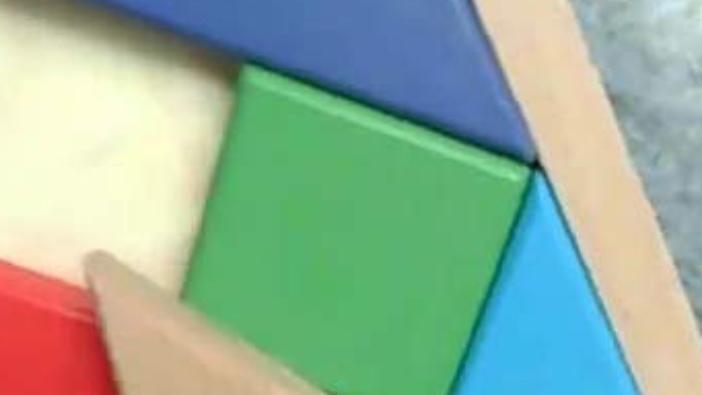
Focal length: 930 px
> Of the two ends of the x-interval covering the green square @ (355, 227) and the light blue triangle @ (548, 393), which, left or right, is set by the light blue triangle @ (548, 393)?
right
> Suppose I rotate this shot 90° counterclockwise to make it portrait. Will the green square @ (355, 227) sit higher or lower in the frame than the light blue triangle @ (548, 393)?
lower
